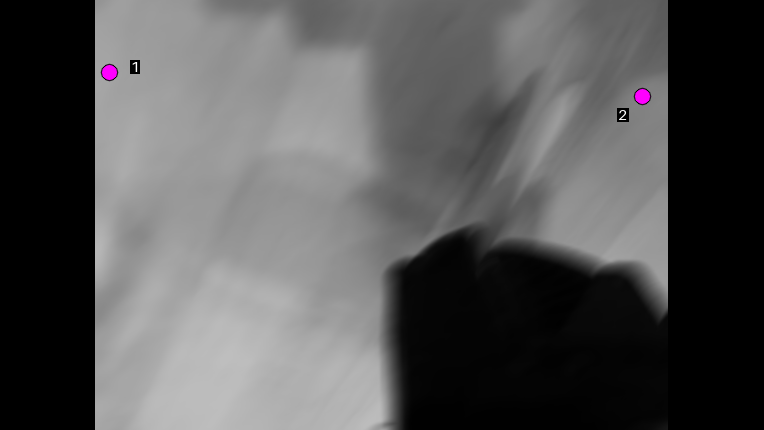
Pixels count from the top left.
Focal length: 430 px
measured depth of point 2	20.8 centimetres
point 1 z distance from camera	18.7 centimetres
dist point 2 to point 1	24.1 centimetres
